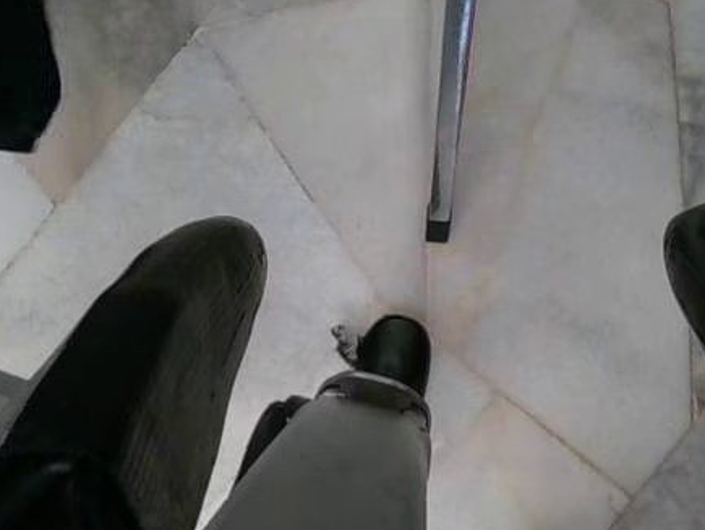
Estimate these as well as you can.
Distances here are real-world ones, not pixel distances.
straight-line distance pixel (699, 229) to pixel (302, 276): 56.2 centimeters
camera depth of pixel (415, 64): 62.5 centimeters
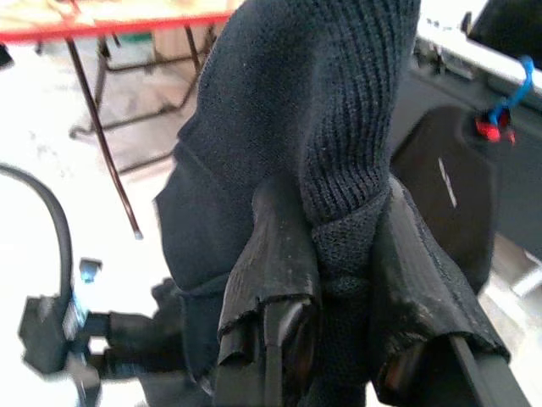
straight-line distance pixel (389, 193) to pixel (193, 158): 8.1 centimeters
camera depth of pixel (380, 142): 6.3 centimeters
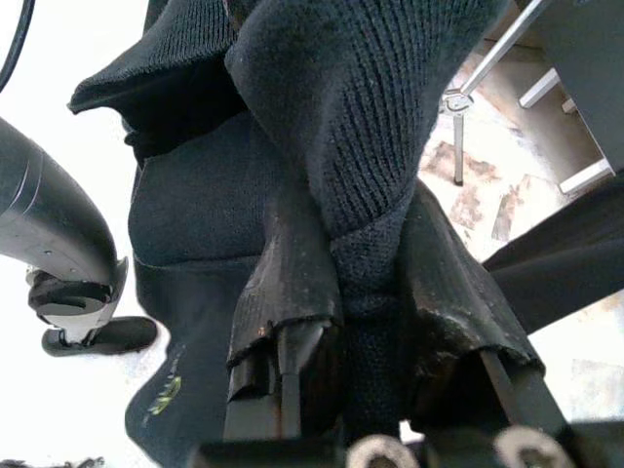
straight-line distance pixel (494, 51) to pixel (551, 424): 92.4 centimeters
camera depth of pixel (551, 424): 6.5 centimeters
